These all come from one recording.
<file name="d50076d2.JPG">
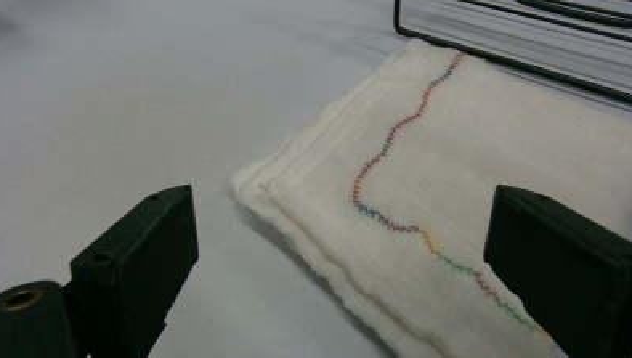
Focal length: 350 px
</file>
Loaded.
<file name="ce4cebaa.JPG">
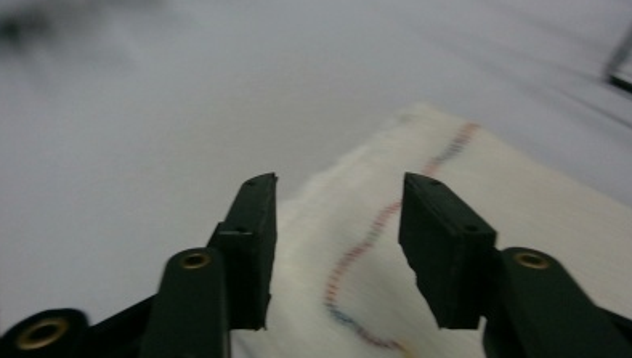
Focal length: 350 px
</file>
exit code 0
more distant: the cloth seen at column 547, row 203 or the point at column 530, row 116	the point at column 530, row 116
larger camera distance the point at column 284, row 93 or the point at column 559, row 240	the point at column 284, row 93
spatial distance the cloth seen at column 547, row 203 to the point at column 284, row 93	15.8 cm
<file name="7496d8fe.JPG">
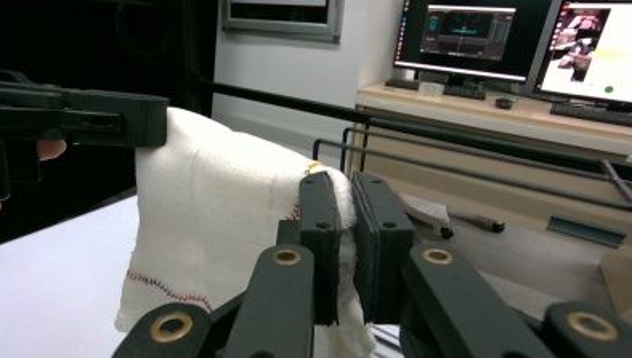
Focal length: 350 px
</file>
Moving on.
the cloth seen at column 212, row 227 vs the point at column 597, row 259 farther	the point at column 597, row 259
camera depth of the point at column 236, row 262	16.2 cm
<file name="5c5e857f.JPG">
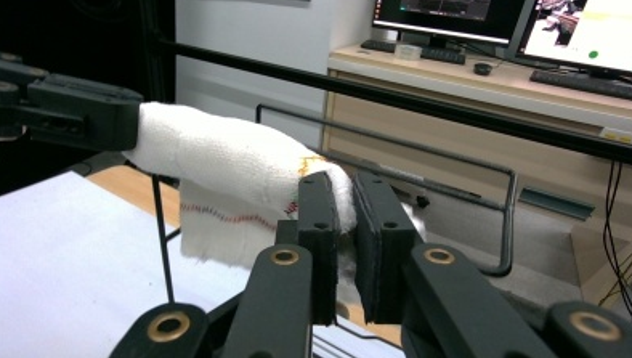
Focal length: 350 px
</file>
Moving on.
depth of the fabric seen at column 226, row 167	12.7 cm
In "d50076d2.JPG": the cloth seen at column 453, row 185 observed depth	15.5 cm
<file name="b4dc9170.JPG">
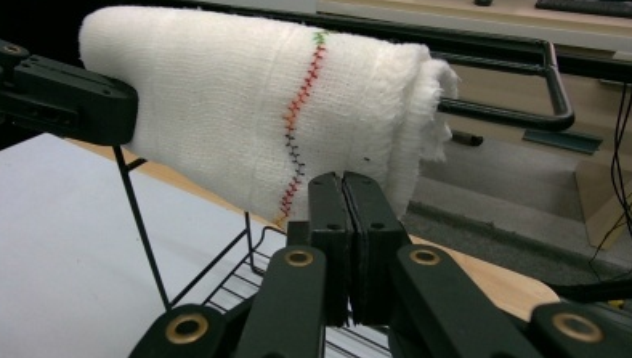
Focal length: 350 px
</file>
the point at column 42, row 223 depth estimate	42.3 cm
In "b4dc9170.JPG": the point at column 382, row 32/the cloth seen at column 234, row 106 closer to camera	the cloth seen at column 234, row 106
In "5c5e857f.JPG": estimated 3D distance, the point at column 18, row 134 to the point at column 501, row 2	165.9 cm
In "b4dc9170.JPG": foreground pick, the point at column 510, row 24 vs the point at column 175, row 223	the point at column 175, row 223
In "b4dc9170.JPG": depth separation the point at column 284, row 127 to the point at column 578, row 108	97.8 cm
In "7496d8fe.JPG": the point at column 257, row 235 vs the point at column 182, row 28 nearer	the point at column 257, row 235
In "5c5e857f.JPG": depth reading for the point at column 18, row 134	14.0 cm
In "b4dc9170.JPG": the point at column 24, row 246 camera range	39.3 cm
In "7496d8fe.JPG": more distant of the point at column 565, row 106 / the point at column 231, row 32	the point at column 231, row 32
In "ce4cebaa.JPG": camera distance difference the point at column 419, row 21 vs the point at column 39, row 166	4.9 cm
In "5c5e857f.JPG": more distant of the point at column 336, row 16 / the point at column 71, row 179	the point at column 336, row 16
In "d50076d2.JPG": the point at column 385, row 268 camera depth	13.4 cm
